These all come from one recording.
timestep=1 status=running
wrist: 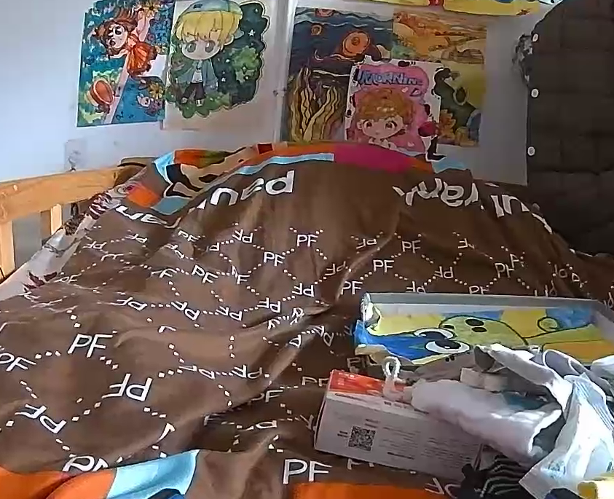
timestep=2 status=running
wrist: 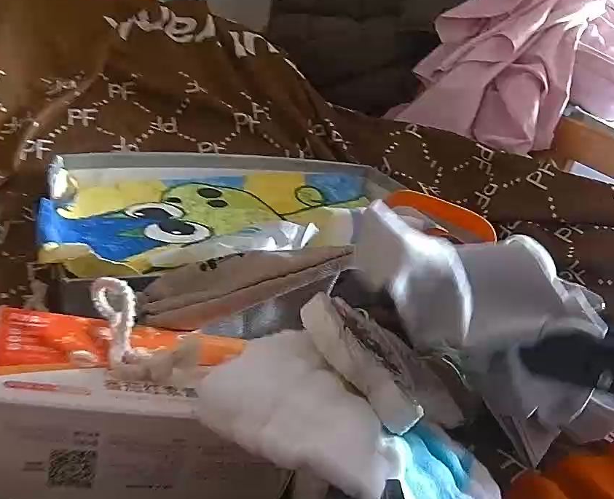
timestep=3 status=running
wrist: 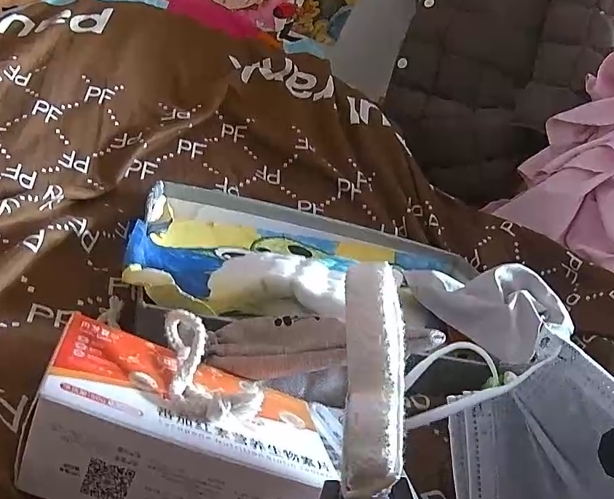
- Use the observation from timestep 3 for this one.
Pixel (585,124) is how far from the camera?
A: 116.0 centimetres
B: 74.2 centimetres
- B: 74.2 centimetres
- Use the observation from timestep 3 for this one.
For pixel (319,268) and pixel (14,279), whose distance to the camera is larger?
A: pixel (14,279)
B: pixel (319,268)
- B: pixel (319,268)
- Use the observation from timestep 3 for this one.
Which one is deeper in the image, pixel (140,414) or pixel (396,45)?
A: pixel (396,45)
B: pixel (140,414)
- A: pixel (396,45)
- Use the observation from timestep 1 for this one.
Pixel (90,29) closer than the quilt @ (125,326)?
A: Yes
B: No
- B: No
